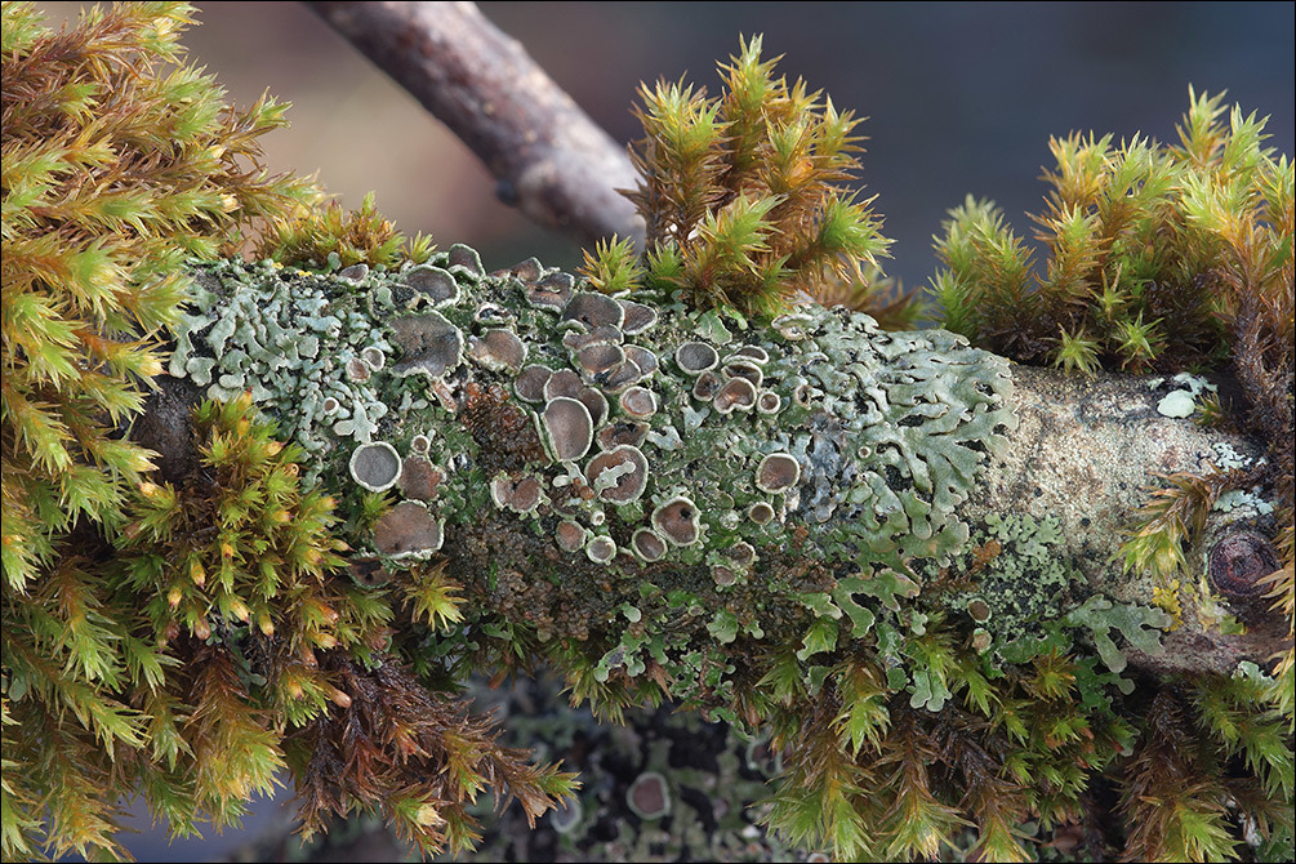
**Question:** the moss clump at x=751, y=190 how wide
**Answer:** 0.4 inches

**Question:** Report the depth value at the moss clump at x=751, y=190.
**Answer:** 2.2 inches

